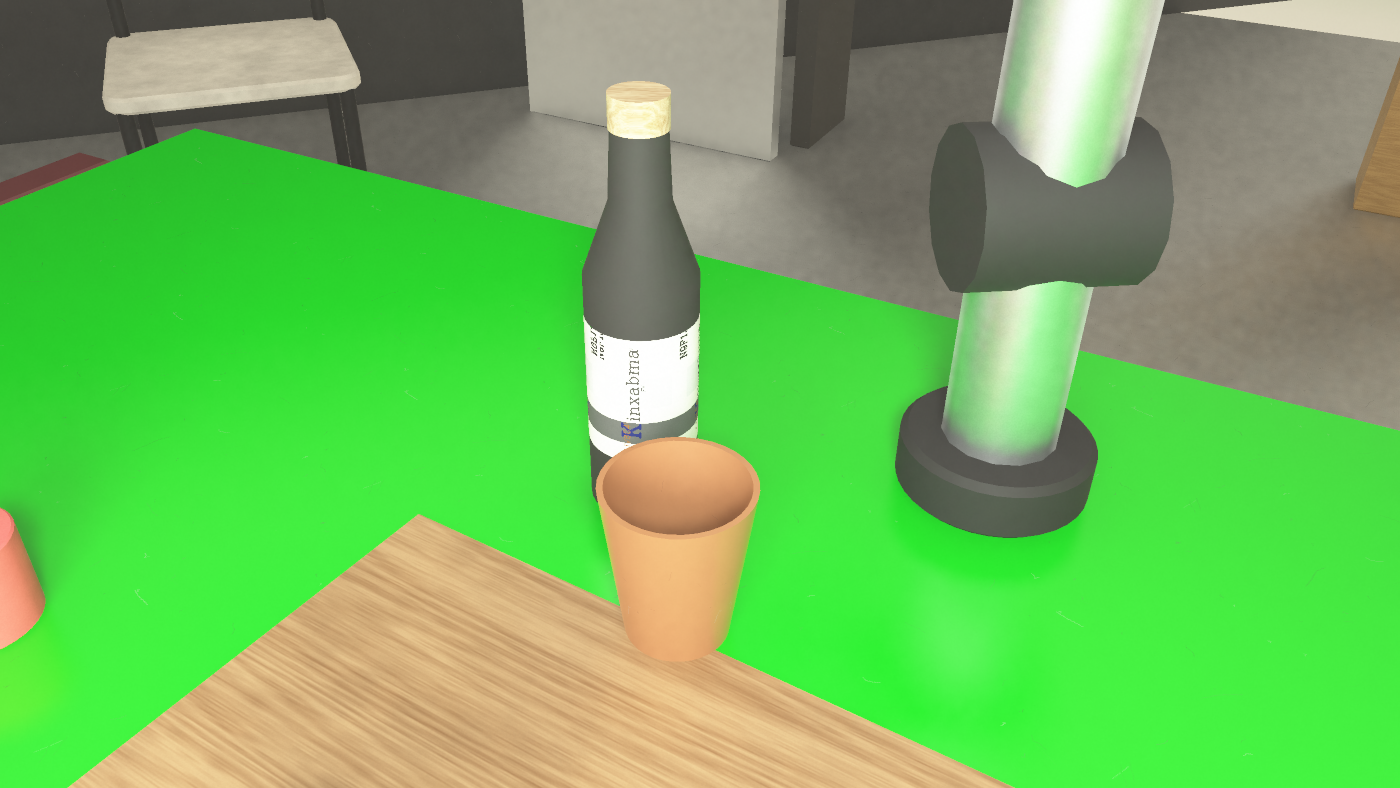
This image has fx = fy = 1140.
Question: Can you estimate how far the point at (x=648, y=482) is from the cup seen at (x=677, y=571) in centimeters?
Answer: 6.4 cm.

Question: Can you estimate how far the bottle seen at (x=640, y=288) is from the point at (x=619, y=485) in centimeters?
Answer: 9.5 cm.

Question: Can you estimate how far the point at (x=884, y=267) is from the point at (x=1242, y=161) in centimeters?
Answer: 122.2 cm.

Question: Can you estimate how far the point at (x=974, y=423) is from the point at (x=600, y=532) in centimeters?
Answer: 21.0 cm.

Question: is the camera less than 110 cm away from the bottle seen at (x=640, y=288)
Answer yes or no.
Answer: Yes.

